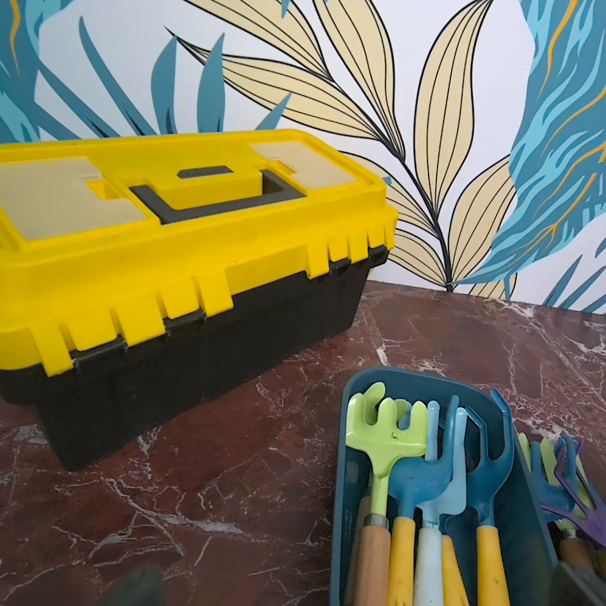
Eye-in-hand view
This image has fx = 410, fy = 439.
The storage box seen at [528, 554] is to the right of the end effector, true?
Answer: yep
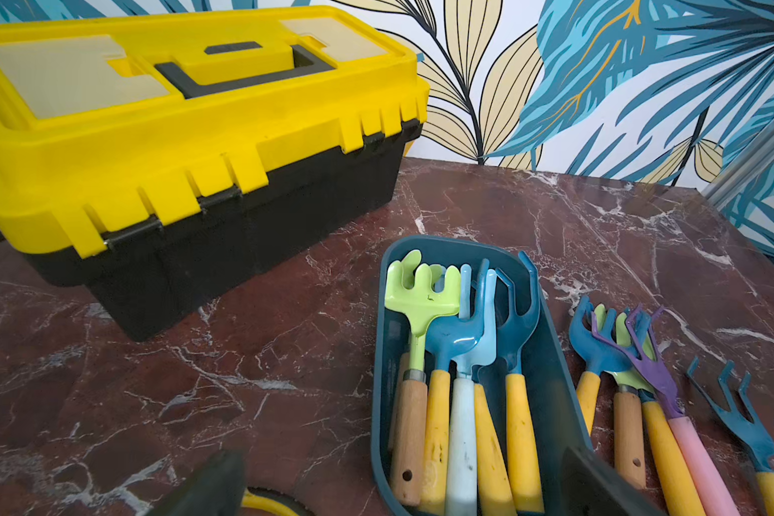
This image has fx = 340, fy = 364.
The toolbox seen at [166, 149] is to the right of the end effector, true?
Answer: nope
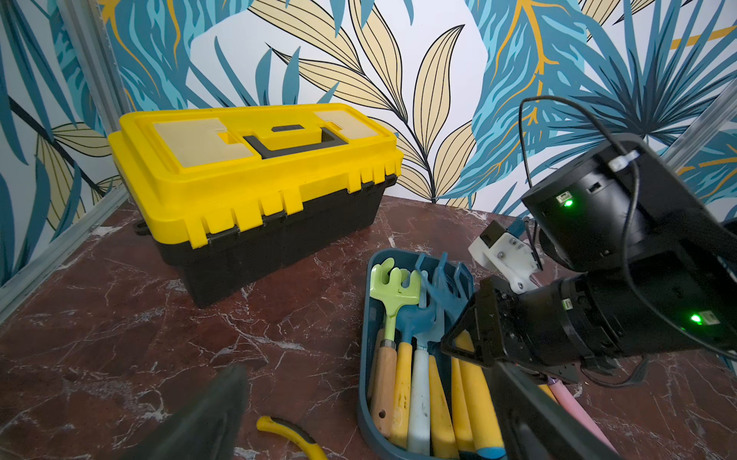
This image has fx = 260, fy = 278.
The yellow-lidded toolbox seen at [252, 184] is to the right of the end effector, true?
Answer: nope
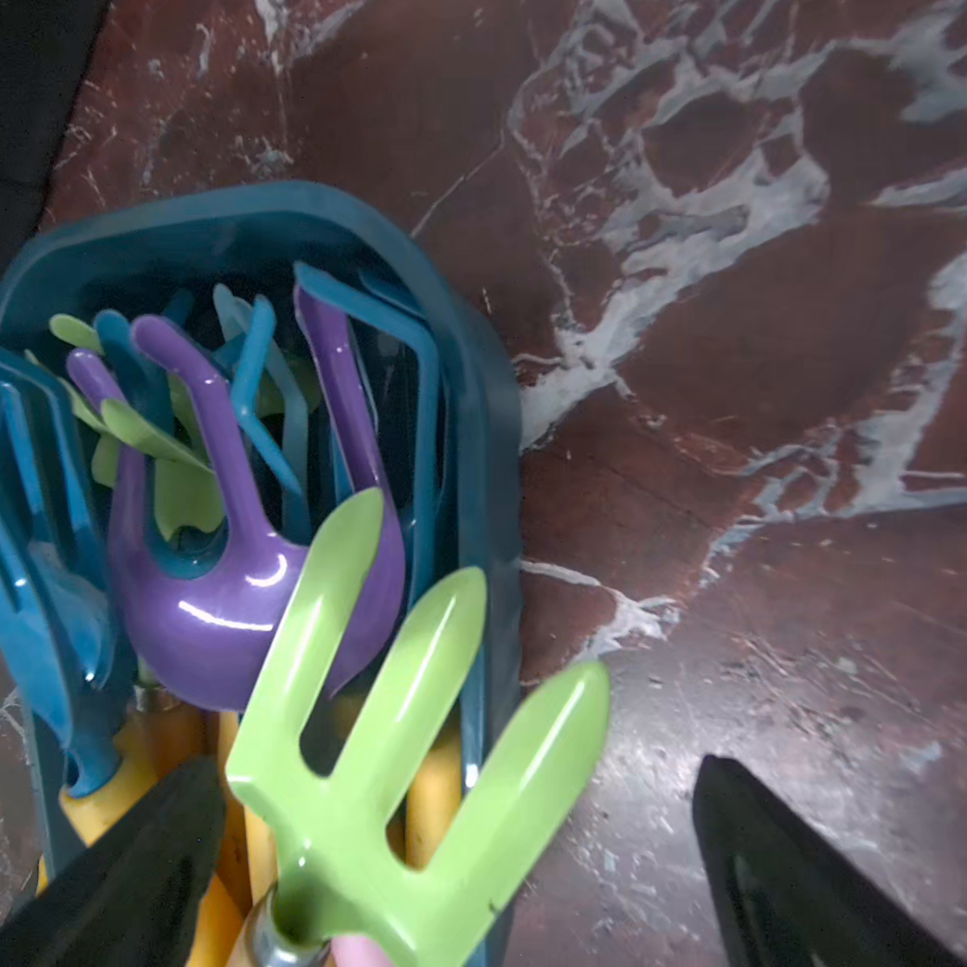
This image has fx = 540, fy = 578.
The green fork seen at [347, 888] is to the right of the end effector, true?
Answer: nope
